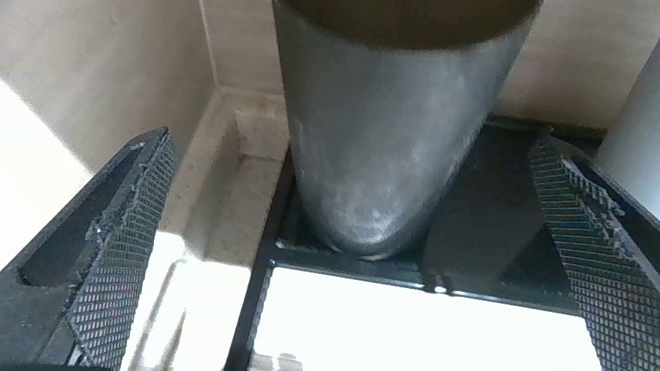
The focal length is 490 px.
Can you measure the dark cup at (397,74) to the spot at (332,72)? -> 0.7 inches.
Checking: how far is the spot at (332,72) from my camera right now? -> 4.8 inches.
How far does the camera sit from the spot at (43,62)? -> 5.6 inches.
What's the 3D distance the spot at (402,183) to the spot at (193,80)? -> 5.9 inches.
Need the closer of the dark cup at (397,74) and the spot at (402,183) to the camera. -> The dark cup at (397,74).
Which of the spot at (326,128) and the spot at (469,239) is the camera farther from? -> The spot at (469,239).
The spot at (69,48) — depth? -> 6.0 inches.
